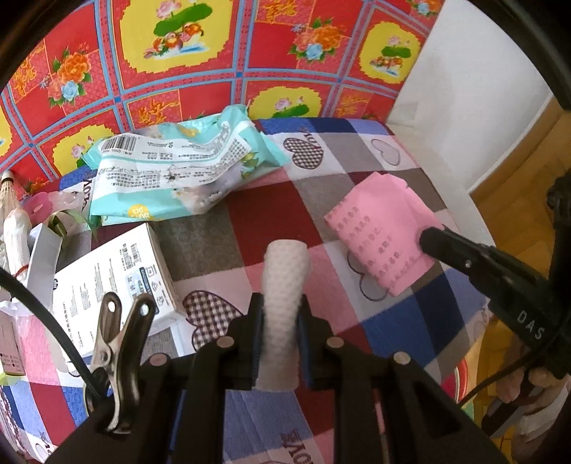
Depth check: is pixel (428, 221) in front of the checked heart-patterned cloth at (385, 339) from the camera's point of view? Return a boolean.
true

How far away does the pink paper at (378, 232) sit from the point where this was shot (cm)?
around 12.9 centimeters

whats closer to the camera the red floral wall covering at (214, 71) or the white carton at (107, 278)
the white carton

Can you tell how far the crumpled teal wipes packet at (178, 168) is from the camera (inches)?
around 6.8 inches

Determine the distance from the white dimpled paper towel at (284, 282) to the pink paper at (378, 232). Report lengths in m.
around 0.068 meters

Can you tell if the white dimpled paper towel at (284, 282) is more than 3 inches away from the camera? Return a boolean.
true

